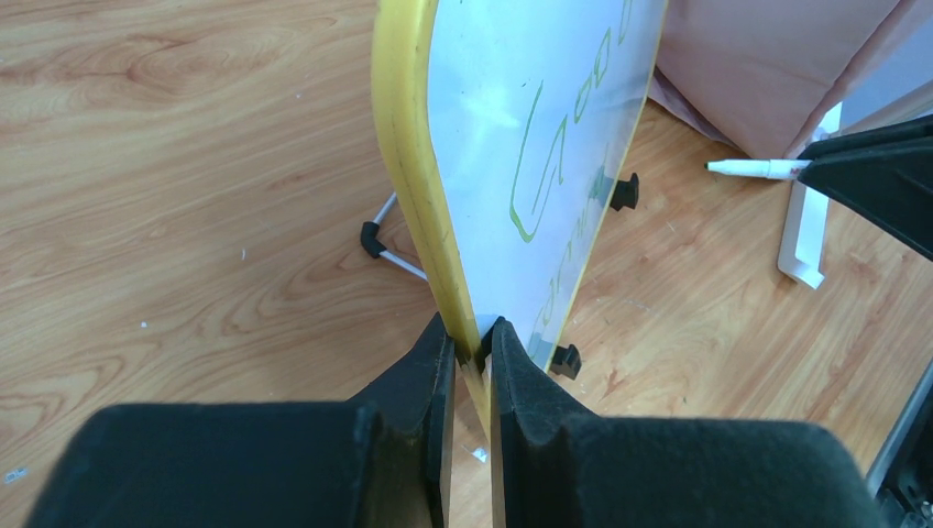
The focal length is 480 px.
### Nudging the marker near (776, 169) sideways with fingers on its right side in the camera's view: away from the gripper or toward the gripper?
toward the gripper

### If I nudge the marker near (776, 169) horizontally to increase its separation from the gripper, does it move left or right?
right

